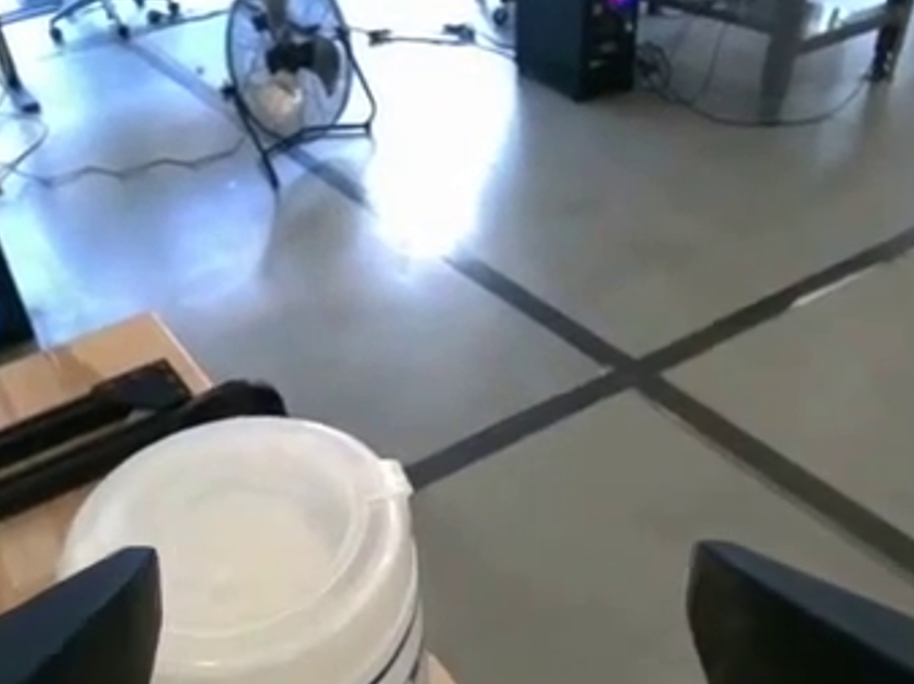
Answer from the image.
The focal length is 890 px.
Q: Robot self-check: advance 24 centimetres in gripper direction; still short of the white-lidded jar seen at <272, 641>? Answer yes or no.
A: No.
Q: Compute the x-y correction (gripper frame, no approach) needed to point the gripper at the white-lidded jar seen at <272, 641>. [centimeters] Round it. Don't use digits.
A: Left three centimetres, then down eight centimetres.
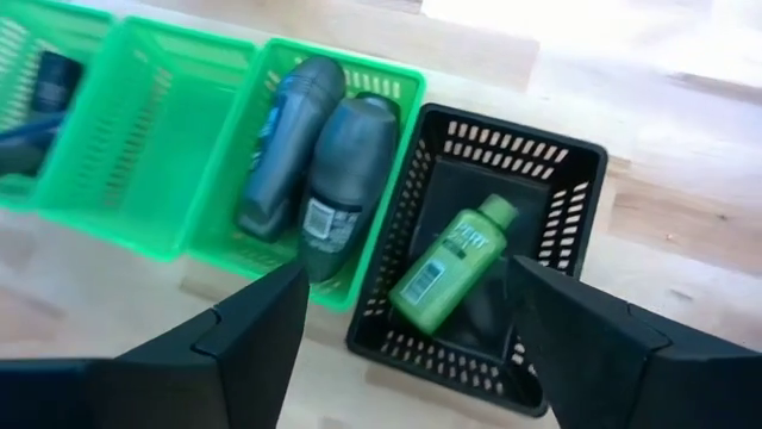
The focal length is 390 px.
Q: Robot self-check: advance 20 centimetres in gripper direction; still short of the bright green small bottle? Answer yes or no.
A: No.
